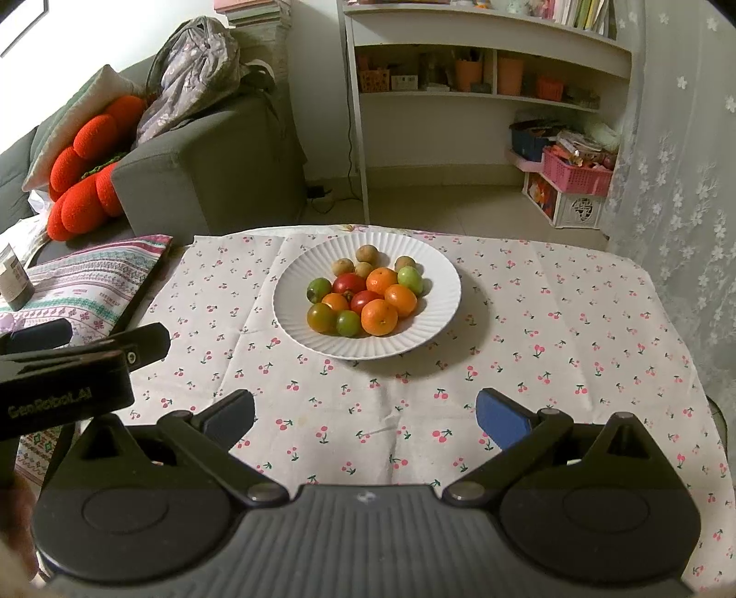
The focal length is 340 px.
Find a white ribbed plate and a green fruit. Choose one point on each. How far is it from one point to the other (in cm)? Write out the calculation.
White ribbed plate: at (438, 304), depth ≈ 36.5 cm
Green fruit: at (410, 279), depth ≈ 37.7 cm
Gap in the image plane ≈ 4.0 cm
Depth gap = 37.7 - 36.5 = 1.2 cm
Distance = √(gap in the image plane² + depth gap²) = √(4.0² + 1.2²) = 4.2 cm
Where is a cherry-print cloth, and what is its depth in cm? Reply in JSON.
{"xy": [568, 329], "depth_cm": 35.8}
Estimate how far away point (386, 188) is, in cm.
138.2
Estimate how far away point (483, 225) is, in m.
1.156
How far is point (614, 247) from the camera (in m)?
0.869
